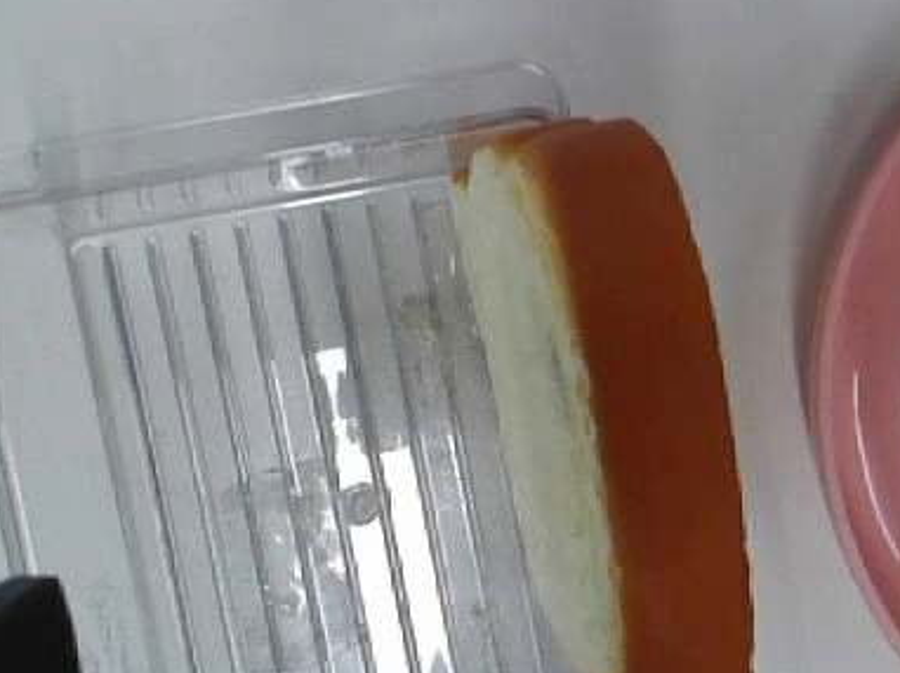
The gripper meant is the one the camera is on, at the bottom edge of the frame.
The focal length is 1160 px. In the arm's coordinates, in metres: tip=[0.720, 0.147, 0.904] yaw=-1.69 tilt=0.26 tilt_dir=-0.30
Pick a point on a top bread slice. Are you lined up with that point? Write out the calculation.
Top bread slice: pixel (599, 422)
Spot straight below the gripper: (503, 415)
Error right in the image: about 0.009 m
Error up in the image: about 0.018 m
Image right, in the arm's axes = (cos(yaw), sin(yaw)) = (cos(-1.69), sin(-1.69)) = (-0.119, -0.993)
Image up, in the arm's axes = (-sin(yaw), cos(yaw)) = (0.993, -0.119)
Move = error right * image right + error up * image up = 0.009 * (-0.119, -0.993) + 0.018 * (0.993, -0.119) = (0.017, -0.011) m
Target = tip + move = (0.720, 0.147) + (0.017, -0.011) = (0.737, 0.136) m
Length of the move = sqrt(0.017^2 + (-0.011)^2) = 0.02025 m
Lined up (within 0.02 m)? 0.02025 >= 0.02, so no
